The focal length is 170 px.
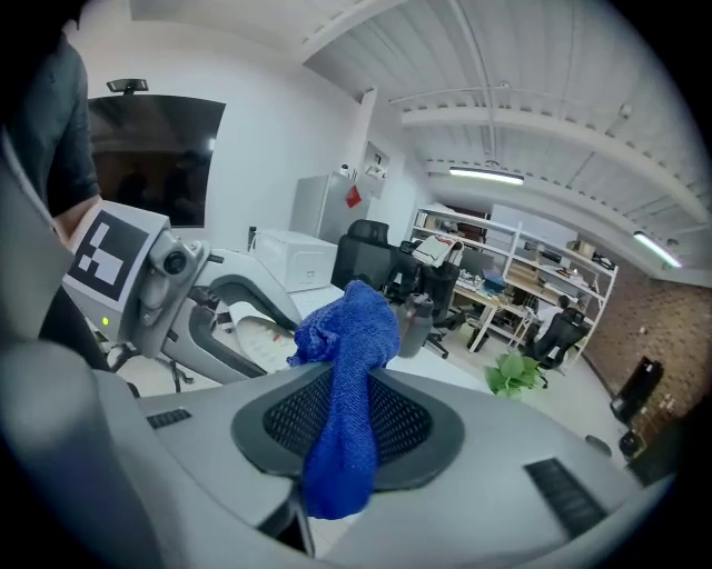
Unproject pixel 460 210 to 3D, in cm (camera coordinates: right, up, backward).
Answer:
(306.4, 205.0, -406.7)

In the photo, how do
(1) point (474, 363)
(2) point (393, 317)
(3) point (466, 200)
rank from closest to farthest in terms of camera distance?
(2) point (393, 317) < (1) point (474, 363) < (3) point (466, 200)

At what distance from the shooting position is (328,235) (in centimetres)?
132.9

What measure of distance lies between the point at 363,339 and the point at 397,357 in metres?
0.535

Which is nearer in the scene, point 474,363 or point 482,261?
point 474,363

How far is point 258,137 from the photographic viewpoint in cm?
103.6

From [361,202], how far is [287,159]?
806 mm

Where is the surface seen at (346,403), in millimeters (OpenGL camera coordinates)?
(-3, -78, -94)

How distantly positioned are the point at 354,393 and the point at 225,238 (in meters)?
1.588

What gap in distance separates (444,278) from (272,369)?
5.351ft

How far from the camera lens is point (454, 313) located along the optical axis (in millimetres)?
1584

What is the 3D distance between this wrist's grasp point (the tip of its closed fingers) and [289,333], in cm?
6.2

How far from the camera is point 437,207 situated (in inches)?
127.18

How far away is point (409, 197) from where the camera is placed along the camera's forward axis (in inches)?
108.47

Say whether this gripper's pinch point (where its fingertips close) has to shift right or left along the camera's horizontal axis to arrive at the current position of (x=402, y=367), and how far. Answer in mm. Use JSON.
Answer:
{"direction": "right", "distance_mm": 177}

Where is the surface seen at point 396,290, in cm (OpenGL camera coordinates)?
(68.1, -11.7, -249.8)

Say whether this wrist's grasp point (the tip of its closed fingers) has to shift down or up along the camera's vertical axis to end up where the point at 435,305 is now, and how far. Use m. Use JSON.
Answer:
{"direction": "down", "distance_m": 0.165}

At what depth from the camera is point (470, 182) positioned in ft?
8.831

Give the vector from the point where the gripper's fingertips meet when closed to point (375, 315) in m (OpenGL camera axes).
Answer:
(0.024, 0.030, -0.014)

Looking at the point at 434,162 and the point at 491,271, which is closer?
the point at 491,271

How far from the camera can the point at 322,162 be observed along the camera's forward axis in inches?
60.53

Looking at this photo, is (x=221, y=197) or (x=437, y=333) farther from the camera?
(x=437, y=333)

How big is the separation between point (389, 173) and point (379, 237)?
1454 mm

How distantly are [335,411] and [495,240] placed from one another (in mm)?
4839

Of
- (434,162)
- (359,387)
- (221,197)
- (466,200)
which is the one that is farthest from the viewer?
(466,200)

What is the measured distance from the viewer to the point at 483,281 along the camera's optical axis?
2091 millimetres

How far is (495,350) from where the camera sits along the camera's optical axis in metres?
1.940
